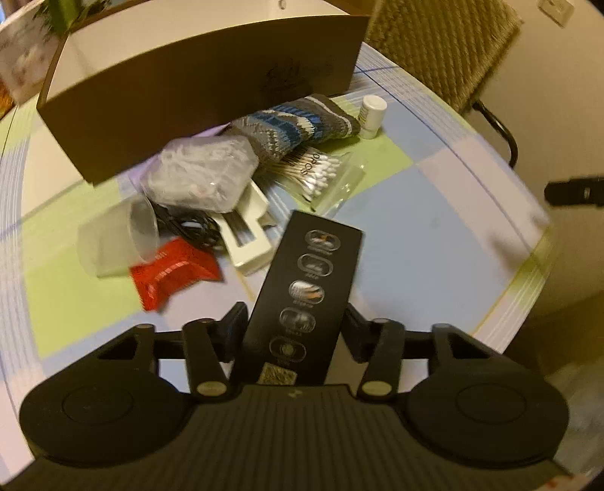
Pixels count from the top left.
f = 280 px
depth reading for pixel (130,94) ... 19 cm
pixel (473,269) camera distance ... 24 cm
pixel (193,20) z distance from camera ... 33 cm
